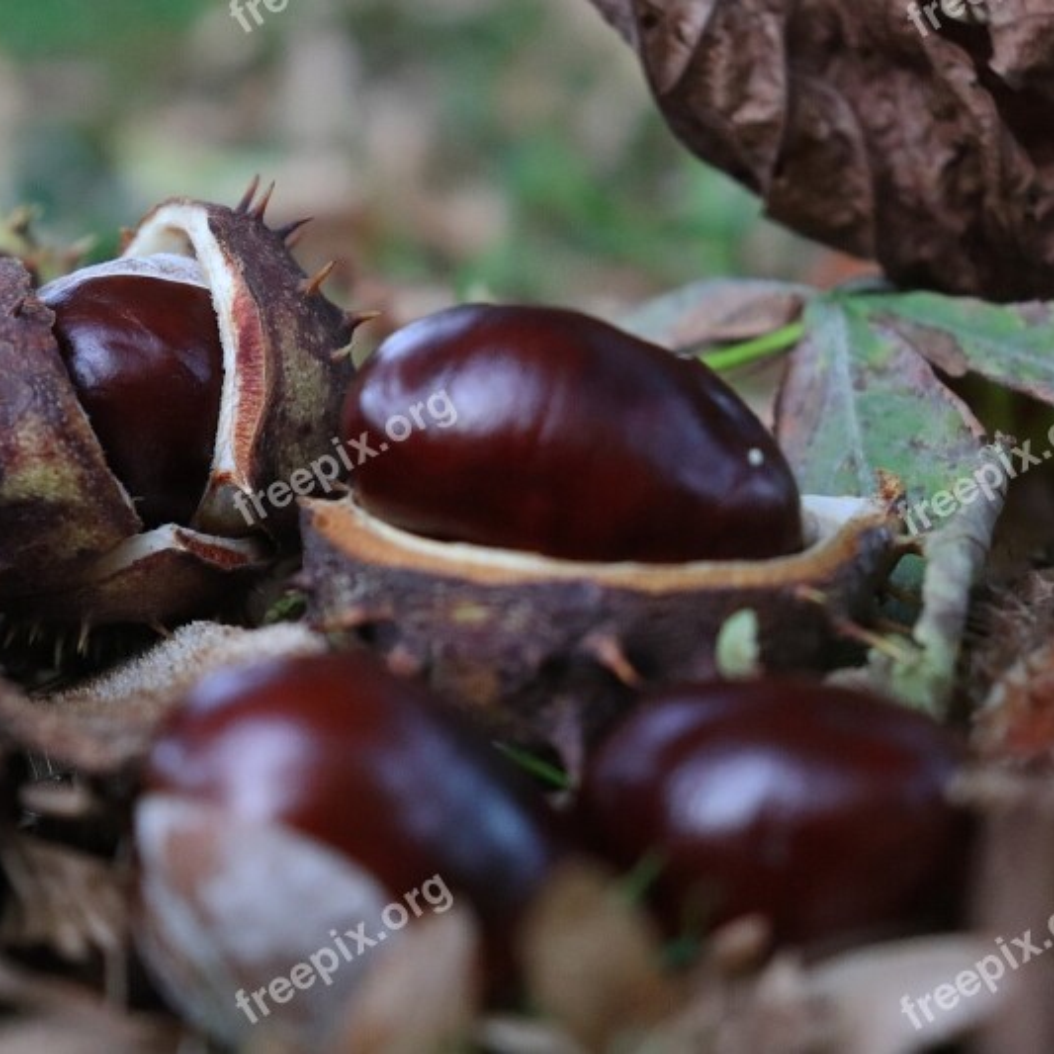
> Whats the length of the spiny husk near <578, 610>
1.6 inches
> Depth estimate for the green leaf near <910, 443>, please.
8.3 inches
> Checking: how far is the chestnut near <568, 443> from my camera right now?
6.6 inches
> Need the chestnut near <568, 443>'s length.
1.3 inches
